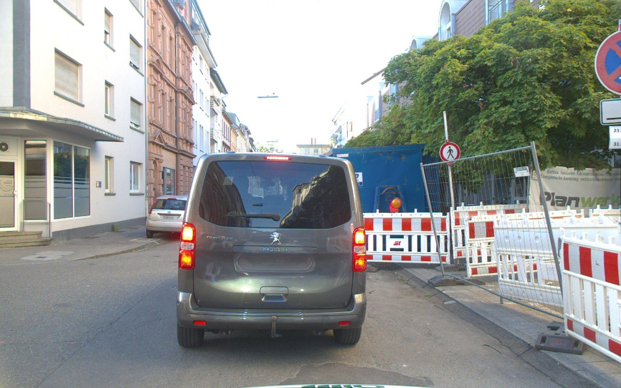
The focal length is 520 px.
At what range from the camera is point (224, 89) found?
57.3 metres

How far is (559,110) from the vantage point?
9.63 m

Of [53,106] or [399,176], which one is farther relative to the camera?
[53,106]

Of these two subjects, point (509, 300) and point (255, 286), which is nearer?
point (255, 286)

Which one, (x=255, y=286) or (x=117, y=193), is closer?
(x=255, y=286)

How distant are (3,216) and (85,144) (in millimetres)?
3899

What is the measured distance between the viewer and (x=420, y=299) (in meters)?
7.87

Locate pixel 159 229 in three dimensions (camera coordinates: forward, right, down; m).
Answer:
(17.75, -5.30, 1.25)

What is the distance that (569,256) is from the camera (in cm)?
507

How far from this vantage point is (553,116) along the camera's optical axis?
9.36 meters

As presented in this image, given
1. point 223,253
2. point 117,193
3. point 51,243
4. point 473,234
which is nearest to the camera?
point 223,253

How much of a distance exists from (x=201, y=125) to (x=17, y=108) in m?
30.4

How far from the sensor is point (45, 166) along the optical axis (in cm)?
1933

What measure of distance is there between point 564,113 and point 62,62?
14789 mm

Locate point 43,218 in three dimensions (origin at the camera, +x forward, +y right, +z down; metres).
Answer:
(15.56, -8.10, 0.77)

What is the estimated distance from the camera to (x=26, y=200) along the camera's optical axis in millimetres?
15551

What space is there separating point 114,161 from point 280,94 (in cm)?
1385

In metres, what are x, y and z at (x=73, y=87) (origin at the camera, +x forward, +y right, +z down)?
(17.59, -8.16, -3.31)

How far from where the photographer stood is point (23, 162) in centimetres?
1550

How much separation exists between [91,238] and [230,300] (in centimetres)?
1486

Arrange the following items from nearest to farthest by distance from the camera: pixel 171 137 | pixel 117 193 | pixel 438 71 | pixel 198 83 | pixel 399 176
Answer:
pixel 438 71
pixel 399 176
pixel 117 193
pixel 171 137
pixel 198 83

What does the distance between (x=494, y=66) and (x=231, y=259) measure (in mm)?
7548

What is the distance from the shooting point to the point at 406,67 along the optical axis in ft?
41.3
